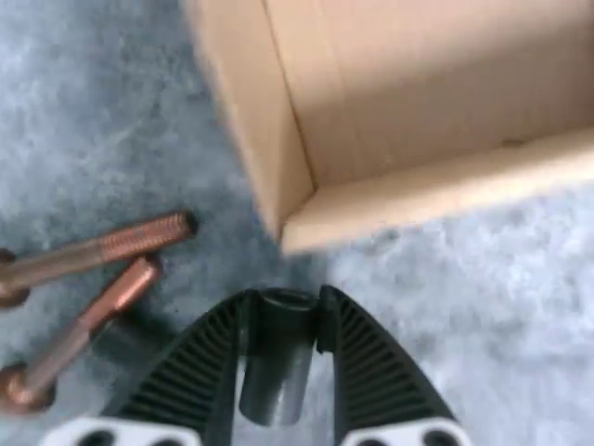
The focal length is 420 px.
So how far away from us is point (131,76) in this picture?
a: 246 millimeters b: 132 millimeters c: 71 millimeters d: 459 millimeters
b
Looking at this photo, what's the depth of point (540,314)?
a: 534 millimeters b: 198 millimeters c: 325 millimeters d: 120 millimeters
d
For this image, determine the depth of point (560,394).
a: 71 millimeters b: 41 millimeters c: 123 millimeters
c
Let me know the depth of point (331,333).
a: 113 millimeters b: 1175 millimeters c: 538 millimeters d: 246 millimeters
a
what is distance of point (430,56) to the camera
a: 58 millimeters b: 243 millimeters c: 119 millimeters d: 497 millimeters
c
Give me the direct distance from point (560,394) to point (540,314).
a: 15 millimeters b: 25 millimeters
b
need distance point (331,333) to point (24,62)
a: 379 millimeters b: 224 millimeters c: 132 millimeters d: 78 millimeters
c
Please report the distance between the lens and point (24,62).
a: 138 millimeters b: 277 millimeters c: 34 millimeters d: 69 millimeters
a
